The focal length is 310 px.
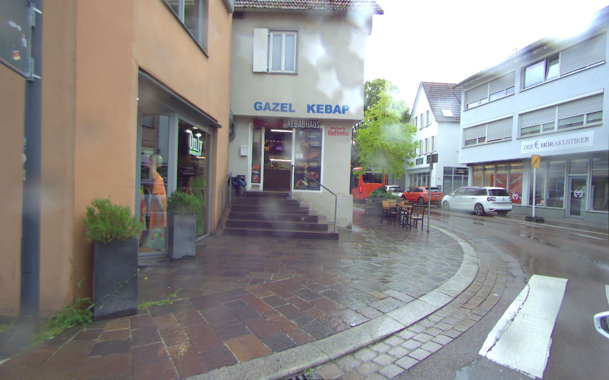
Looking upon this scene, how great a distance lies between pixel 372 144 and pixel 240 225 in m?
8.56

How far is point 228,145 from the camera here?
10.3m

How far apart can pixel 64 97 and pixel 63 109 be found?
0.39 ft

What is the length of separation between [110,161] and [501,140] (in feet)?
72.4

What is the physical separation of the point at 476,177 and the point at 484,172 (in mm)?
746

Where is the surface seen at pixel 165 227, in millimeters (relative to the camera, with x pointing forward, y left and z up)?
(5813, 2641, -625)

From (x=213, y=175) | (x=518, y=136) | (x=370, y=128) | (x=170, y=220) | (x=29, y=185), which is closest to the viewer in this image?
(x=29, y=185)

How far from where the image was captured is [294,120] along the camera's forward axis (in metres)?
10.3

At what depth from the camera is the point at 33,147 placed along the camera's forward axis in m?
3.16

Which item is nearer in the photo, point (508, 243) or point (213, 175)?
point (213, 175)

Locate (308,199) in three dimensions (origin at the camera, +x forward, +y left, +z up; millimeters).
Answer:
(10305, -44, -225)

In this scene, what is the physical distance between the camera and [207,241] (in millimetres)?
8011

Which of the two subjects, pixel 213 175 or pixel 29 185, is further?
pixel 213 175

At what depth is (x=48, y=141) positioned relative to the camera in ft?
10.4

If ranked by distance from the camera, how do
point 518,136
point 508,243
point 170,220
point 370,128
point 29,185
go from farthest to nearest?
point 518,136 > point 370,128 > point 508,243 > point 170,220 > point 29,185

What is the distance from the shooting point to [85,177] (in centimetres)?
343

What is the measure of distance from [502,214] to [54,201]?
19.5 metres

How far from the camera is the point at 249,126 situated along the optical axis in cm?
1037

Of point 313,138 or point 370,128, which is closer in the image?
point 313,138

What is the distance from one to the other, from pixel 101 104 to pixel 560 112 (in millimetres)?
20366

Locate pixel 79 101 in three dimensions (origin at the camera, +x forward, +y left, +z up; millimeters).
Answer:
(3292, 2401, 921)

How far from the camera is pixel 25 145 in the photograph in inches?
114

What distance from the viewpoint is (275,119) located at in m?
10.4
